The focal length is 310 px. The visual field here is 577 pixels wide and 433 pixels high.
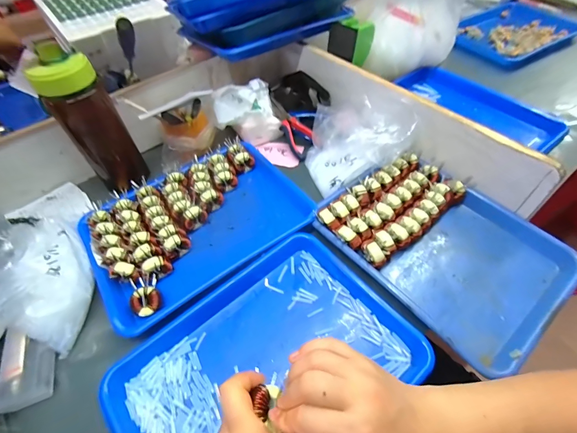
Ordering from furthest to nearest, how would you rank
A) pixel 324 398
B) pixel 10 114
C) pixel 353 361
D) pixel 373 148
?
pixel 10 114, pixel 373 148, pixel 353 361, pixel 324 398

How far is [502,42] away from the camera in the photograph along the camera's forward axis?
0.824 meters

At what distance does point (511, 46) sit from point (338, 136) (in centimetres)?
62.9

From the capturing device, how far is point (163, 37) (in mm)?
732

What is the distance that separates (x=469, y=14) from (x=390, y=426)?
1227 mm

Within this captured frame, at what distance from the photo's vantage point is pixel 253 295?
441mm

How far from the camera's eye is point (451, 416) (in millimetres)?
244

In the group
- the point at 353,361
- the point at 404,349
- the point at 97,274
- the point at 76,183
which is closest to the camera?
the point at 353,361

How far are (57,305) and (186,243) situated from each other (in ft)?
0.569

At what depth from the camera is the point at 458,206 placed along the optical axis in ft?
1.696

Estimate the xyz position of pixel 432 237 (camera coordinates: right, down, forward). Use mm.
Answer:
(229, 33, 488)

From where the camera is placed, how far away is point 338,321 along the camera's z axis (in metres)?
0.414

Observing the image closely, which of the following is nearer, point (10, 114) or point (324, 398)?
point (324, 398)

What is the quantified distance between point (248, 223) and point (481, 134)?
386 millimetres

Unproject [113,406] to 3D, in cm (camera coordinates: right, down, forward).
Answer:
(-19.7, 21.3, 34.5)

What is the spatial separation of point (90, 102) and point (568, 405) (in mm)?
662

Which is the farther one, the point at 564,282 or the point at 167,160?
the point at 167,160

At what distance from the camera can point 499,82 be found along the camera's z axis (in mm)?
784

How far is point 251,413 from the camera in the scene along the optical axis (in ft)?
0.801

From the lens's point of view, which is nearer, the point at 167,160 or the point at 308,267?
the point at 308,267

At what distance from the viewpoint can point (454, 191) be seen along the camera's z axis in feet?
1.651

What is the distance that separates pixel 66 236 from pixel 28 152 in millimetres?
192

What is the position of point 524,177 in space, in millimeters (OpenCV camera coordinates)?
(336, -56, 437)
